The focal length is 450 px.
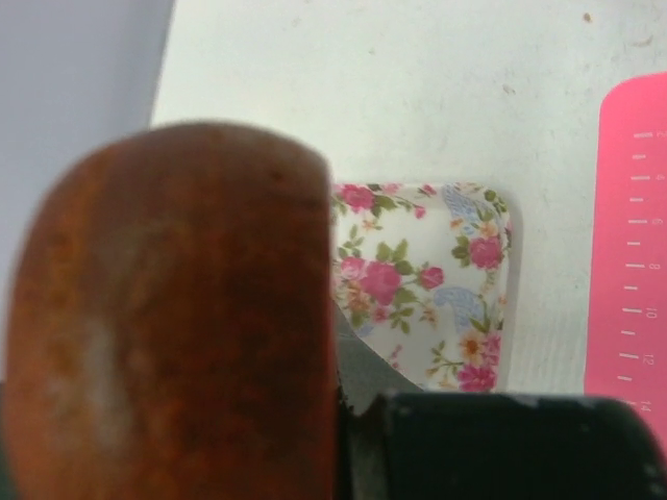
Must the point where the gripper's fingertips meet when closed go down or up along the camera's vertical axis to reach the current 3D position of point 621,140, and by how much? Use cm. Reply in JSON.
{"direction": "up", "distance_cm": 6.8}

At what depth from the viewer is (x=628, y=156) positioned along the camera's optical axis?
0.673ft

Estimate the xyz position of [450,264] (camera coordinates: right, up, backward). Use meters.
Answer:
(0.062, -0.008, -0.241)

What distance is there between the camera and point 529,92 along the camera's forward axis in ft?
0.765

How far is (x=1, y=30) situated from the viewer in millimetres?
347

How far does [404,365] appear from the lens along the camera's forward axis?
0.241m

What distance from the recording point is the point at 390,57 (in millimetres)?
283

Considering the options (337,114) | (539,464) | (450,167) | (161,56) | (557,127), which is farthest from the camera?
(161,56)

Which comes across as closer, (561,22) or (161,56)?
(561,22)

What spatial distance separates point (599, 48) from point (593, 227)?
86 mm

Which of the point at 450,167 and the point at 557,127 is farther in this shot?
the point at 450,167

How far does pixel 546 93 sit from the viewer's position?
229 mm

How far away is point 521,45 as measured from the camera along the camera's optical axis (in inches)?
9.40

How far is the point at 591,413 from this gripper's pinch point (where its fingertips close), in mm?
119

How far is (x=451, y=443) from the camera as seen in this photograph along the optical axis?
1.22 inches

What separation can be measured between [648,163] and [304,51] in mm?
227

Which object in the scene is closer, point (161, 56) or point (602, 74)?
point (602, 74)

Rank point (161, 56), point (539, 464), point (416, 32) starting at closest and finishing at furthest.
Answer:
point (539, 464) → point (416, 32) → point (161, 56)

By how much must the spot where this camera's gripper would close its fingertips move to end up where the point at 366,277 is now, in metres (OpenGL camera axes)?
(0.031, 0.002, -0.119)

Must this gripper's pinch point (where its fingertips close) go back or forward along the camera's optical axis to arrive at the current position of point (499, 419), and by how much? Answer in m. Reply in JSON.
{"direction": "back", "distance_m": 0.117}

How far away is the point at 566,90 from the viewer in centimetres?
22.4

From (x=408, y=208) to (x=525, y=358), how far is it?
0.099 m

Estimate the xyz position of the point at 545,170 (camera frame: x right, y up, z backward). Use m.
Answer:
(0.103, 0.039, -0.224)

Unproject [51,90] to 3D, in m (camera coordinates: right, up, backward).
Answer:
(-0.248, 0.141, -0.383)

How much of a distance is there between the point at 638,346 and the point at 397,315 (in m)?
0.111

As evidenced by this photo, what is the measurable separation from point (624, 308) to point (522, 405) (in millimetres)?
200

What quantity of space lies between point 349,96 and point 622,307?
0.197 m
